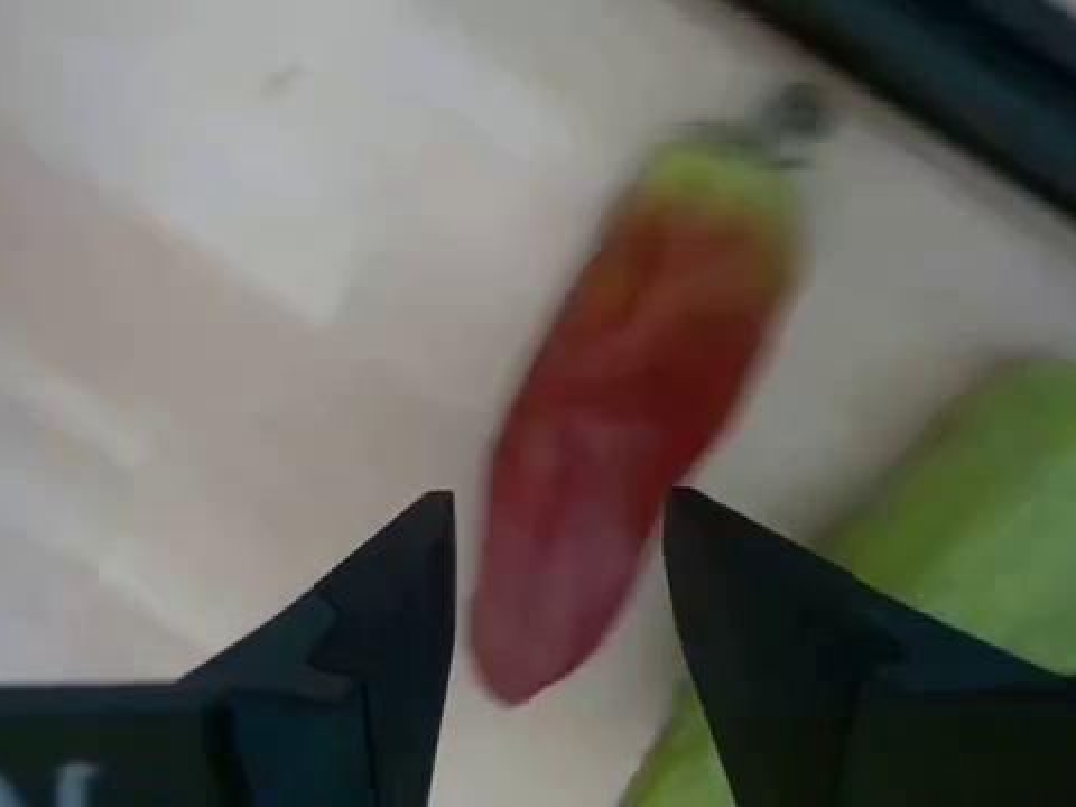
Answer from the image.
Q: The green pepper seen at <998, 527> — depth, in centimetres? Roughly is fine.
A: 12
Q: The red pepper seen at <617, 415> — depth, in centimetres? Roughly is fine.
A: 14
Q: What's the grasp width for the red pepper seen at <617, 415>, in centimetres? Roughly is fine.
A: 4
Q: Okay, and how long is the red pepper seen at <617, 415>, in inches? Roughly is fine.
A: 5
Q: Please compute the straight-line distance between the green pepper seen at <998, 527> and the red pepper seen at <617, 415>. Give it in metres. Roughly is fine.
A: 0.07
